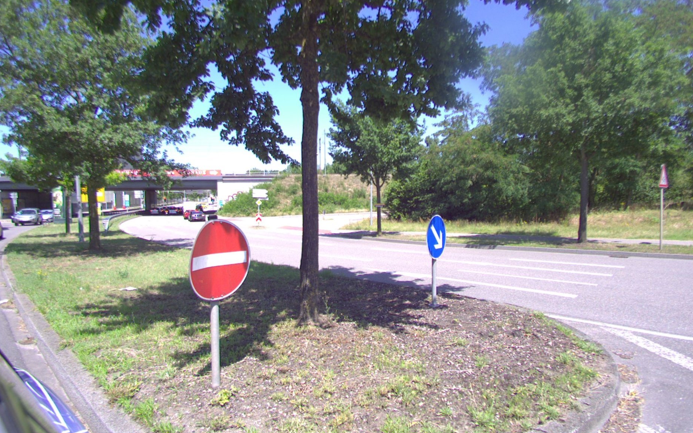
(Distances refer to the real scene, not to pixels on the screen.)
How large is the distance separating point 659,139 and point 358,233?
16.9m

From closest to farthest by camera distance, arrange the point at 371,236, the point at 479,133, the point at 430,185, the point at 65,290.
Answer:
the point at 65,290 → the point at 371,236 → the point at 479,133 → the point at 430,185

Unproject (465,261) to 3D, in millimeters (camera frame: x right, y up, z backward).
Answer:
(3555, -1302, -11145)

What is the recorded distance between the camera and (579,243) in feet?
45.7

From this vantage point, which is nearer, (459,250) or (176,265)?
(176,265)

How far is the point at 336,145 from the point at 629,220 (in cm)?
1698

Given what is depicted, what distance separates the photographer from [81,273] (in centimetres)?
857

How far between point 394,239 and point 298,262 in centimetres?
957

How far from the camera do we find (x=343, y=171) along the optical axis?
23681 millimetres

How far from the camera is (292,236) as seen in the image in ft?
78.8

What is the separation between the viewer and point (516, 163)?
77.4 ft

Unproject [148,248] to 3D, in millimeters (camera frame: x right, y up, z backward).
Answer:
(-7603, -1188, -14261)

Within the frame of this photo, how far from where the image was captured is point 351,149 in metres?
21.9

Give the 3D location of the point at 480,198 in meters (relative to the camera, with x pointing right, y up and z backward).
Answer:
(9.54, 1.29, -26.58)

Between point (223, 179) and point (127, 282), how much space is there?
60.8 m

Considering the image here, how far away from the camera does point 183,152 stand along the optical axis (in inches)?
605

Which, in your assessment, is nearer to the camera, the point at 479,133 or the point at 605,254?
the point at 605,254

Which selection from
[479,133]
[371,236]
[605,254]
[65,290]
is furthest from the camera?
[479,133]

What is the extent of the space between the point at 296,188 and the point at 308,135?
58098 millimetres

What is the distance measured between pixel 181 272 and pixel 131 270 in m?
1.39

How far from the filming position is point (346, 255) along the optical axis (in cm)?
1304

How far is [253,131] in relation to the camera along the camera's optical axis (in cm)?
640

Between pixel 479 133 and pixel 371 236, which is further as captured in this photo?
pixel 479 133
